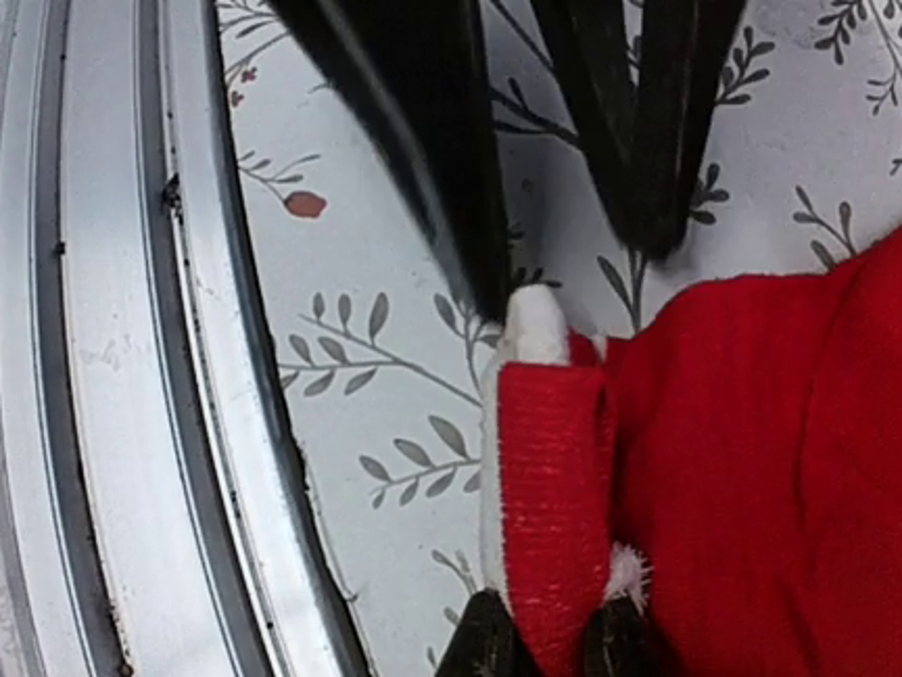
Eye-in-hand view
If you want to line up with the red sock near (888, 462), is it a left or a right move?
right

